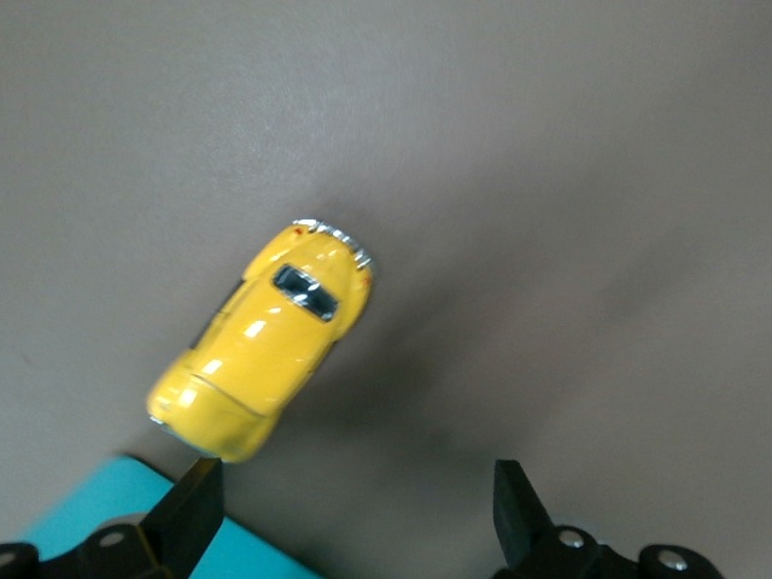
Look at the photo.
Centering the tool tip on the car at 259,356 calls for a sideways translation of 34 mm to the left.
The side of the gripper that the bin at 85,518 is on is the left.
